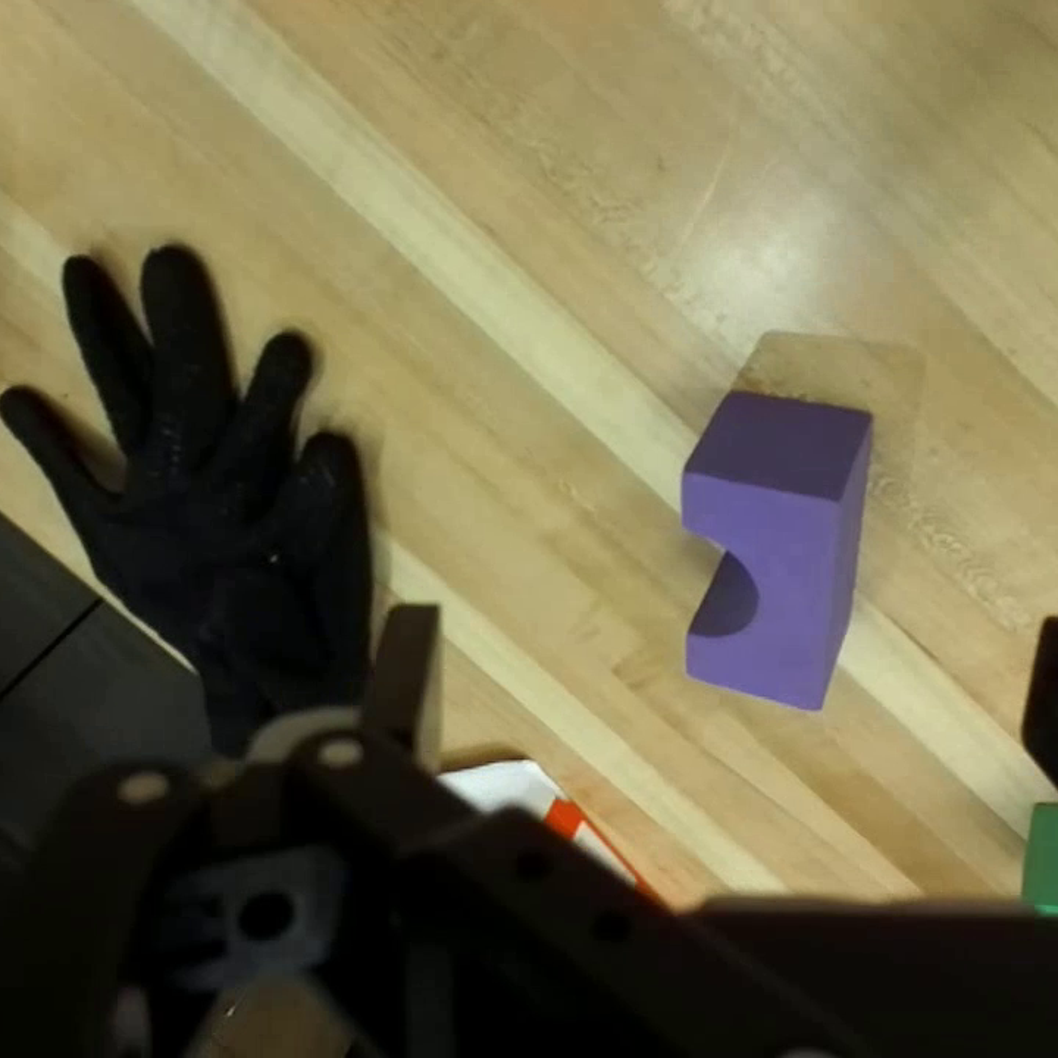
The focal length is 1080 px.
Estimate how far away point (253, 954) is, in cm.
11.1
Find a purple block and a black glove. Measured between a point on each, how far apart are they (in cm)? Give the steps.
Purple block: pixel (779, 460), depth ≈ 25.8 cm
Black glove: pixel (229, 534), depth ≈ 38.7 cm
Offset in the image plane ≈ 17.0 cm
Depth offset = 38.7 - 25.8 = 12.9 cm
Straight-line distance = √(offset in the image plane² + depth offset²) = √(17.0² + 12.9²) = 21.3 cm
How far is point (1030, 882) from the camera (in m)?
0.315
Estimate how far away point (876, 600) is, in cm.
30.9
